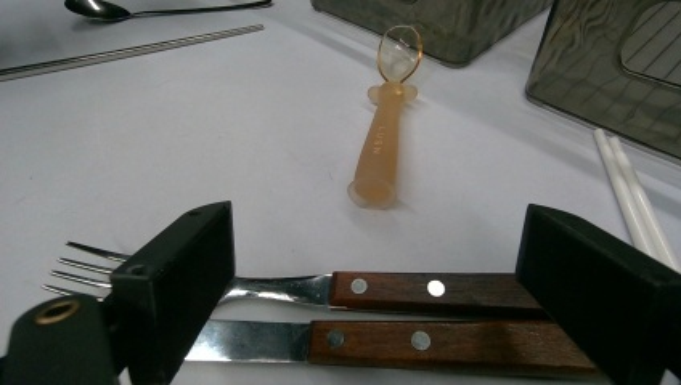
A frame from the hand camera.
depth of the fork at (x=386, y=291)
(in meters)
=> In this image, the depth of the fork at (x=386, y=291) is roughly 0.122 metres.
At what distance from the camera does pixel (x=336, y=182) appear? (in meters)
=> Relative to the camera, pixel (x=336, y=182) sits at a depth of 0.166 metres.
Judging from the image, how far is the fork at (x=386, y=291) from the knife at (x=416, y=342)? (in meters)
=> Measured point to point, the fork at (x=386, y=291) and the knife at (x=416, y=342) are 0.019 metres apart.
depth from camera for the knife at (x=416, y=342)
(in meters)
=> The camera is separated from the knife at (x=416, y=342) by 0.109 metres.
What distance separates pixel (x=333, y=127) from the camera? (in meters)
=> The image puts pixel (x=333, y=127) at a depth of 0.191 metres.
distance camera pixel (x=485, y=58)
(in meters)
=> From where the picture was taken, pixel (x=485, y=58) is about 0.218 metres away.
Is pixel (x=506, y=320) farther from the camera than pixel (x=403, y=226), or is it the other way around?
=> Measured from the camera, the farther of pixel (x=506, y=320) and pixel (x=403, y=226) is pixel (x=403, y=226).
